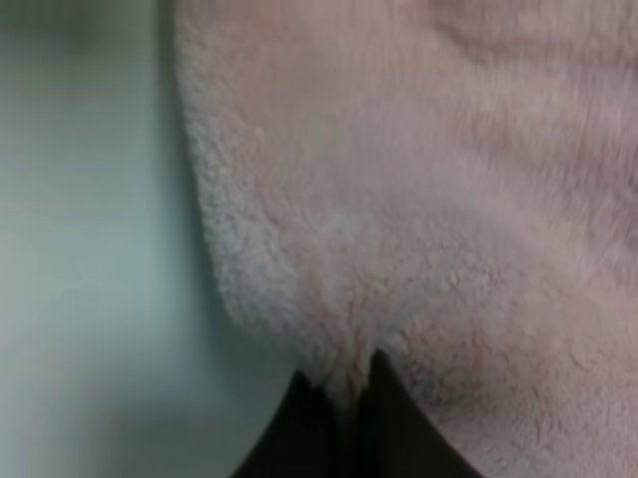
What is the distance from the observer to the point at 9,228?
0.159 metres

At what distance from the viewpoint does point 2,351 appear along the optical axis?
0.164m

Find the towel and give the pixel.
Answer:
(419, 199)

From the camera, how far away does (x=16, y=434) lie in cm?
17.1

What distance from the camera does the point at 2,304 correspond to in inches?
6.35
